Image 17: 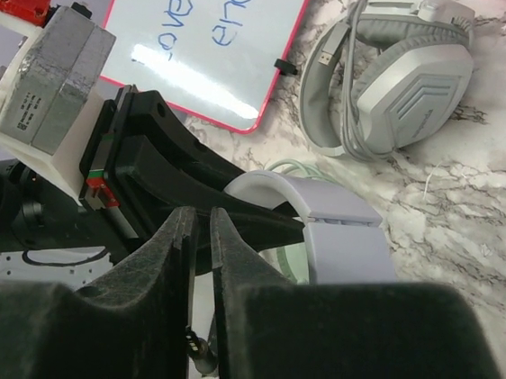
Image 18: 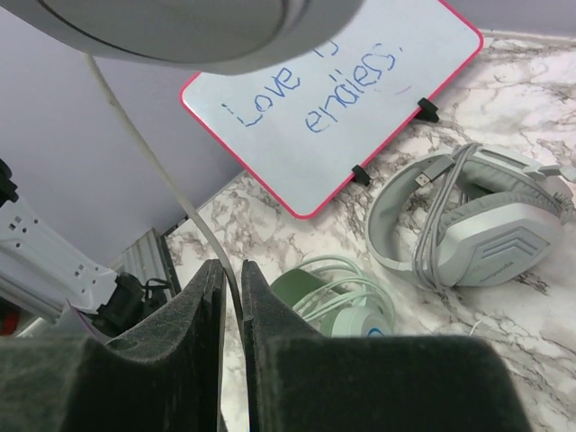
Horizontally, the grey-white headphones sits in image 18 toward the right.
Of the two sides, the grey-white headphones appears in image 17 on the right.
